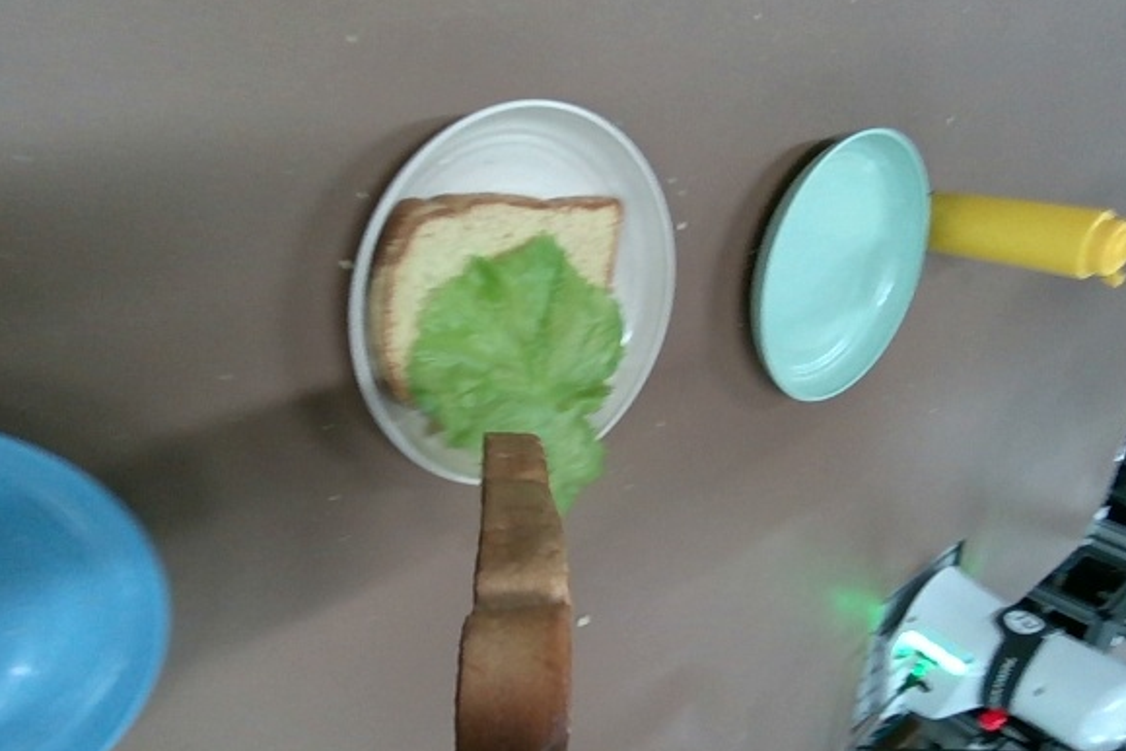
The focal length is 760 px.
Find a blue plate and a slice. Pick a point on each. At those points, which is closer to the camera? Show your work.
Blue plate: pixel (843, 246), depth ≈ 58.1 cm
Slice: pixel (432, 236), depth ≈ 35.4 cm
Comparison: 35.4 < 58.1
Closer to the camera: slice
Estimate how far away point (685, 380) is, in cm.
53.7
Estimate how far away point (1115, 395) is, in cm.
122.0
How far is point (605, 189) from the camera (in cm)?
42.3
